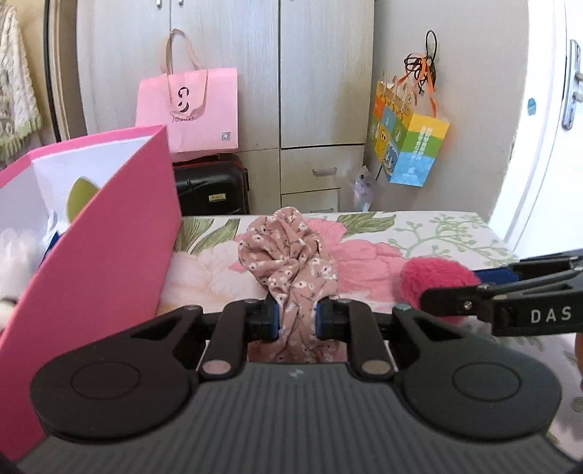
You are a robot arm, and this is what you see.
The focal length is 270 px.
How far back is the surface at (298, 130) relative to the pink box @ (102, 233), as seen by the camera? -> 81.1 centimeters
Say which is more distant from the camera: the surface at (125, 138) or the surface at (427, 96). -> The surface at (427, 96)
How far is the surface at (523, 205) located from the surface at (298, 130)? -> 74.8 centimeters
